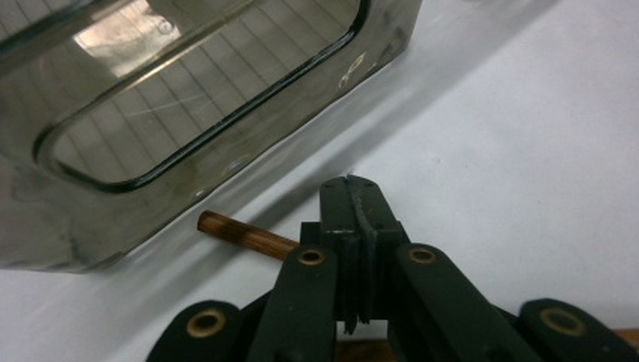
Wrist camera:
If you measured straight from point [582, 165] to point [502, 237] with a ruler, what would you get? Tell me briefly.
Looks like 4.1 centimeters.

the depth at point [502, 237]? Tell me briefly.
Its depth is about 10.7 centimeters.

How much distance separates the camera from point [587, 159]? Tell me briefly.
11.5 centimeters from the camera.

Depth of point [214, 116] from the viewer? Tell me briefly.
That's 12.6 centimeters.

